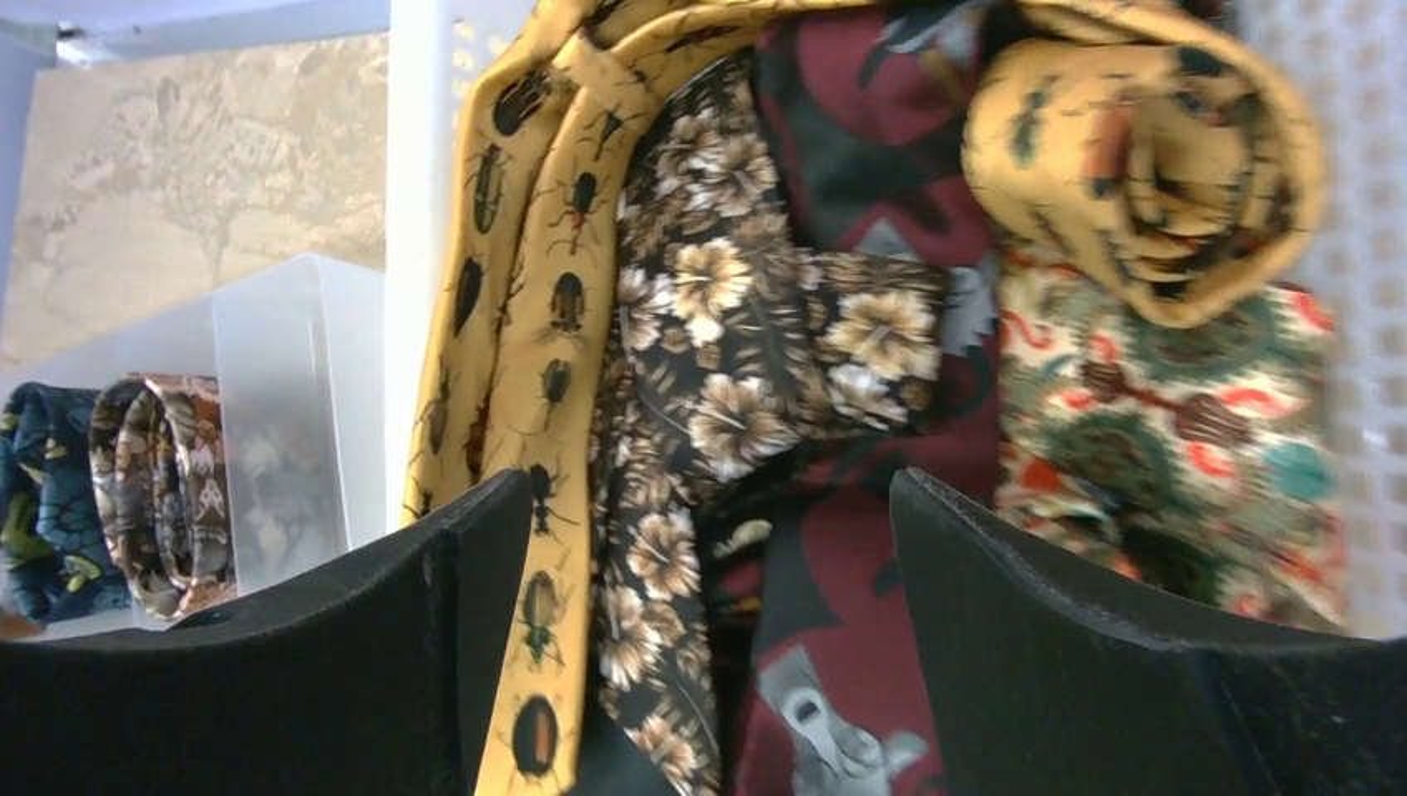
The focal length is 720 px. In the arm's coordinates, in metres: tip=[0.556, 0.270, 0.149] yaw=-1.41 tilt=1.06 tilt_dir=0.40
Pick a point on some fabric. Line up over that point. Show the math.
Fabric: at (65, 579)
Spot straight below the gripper: (805, 485)
Gap right in the image ~ -0.357 m
Gap up in the image ~ -0.043 m
Image right, in the arm's axes = (cos(yaw), sin(yaw)) = (cos(-1.41), sin(-1.41)) = (0.160, -0.987)
Image up, in the arm's axes = (-sin(yaw), cos(yaw)) = (0.987, 0.160)
Move = gap right * image right + gap up * image up = -0.357 * (0.160, -0.987) + (-0.043) * (0.987, 0.160) = (-0.100, 0.345) m
Goal = tip + move = (0.556, 0.270) + (-0.100, 0.345) = (0.456, 0.615) m
Length of the move = sqrt((-0.100)**2 + 0.345**2) = 0.359 m
Lined up before the move (within 0.02 m)? 0.359 >= 0.02, so no
